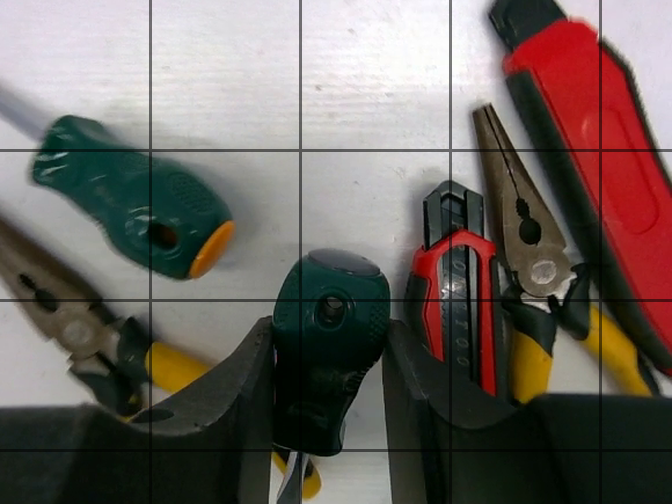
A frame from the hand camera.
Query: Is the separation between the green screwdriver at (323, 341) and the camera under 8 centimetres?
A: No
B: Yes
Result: A: No
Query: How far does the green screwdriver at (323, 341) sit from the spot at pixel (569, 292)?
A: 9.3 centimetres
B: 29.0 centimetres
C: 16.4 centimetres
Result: A: 9.3 centimetres
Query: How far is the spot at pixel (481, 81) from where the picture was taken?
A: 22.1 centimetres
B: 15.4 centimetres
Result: B: 15.4 centimetres
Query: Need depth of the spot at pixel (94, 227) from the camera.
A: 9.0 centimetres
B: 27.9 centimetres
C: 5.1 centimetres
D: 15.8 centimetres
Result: D: 15.8 centimetres
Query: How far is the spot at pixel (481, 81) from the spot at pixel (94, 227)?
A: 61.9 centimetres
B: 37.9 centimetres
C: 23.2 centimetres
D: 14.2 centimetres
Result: D: 14.2 centimetres
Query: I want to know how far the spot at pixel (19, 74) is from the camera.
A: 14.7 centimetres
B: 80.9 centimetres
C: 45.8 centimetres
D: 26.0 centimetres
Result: A: 14.7 centimetres
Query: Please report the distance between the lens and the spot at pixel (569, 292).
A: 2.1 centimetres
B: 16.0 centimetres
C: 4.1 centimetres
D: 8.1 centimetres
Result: B: 16.0 centimetres
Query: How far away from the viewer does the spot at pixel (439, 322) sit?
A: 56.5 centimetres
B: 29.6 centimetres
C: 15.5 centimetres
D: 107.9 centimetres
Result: C: 15.5 centimetres
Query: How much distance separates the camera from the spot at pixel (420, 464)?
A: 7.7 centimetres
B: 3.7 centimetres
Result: A: 7.7 centimetres
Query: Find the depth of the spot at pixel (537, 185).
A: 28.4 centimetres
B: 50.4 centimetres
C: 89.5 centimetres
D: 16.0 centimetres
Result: D: 16.0 centimetres
